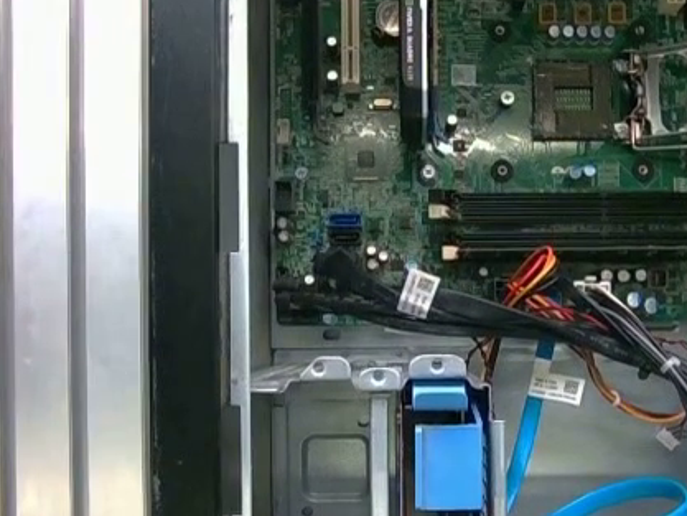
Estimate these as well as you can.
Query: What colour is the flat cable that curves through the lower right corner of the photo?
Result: Bright blue
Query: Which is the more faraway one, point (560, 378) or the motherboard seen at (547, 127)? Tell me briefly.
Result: The motherboard seen at (547, 127) is farther.
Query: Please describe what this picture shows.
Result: The picture shows the inside of an open computer case from above, with a green motherboard, bundled cables and a metal drive bay holding a blue plastic part, beside a metallic surface on the left.
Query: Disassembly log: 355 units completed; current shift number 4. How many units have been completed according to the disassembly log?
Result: The log states that 355 units have been completed.
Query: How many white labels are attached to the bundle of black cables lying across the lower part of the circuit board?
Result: There is one white label on the black cable bundle.
